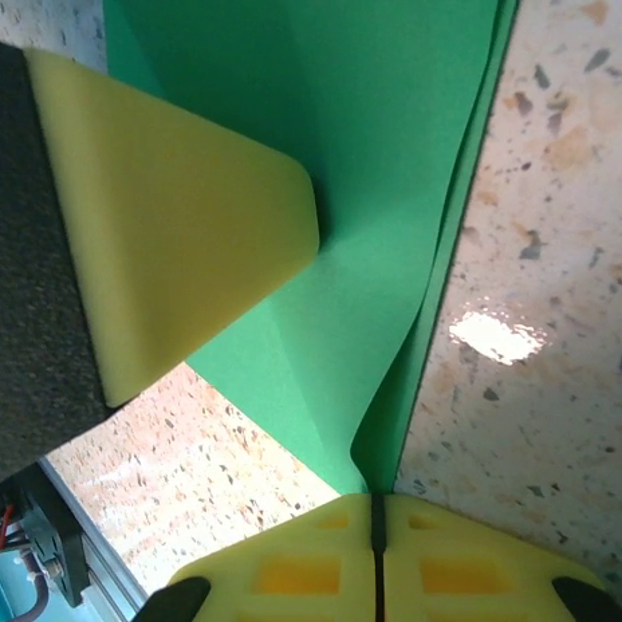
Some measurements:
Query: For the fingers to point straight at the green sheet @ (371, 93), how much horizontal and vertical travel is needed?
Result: left 0.1 cm, up 6.9 cm
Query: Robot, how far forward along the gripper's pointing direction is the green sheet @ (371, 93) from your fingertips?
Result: 0.7 cm
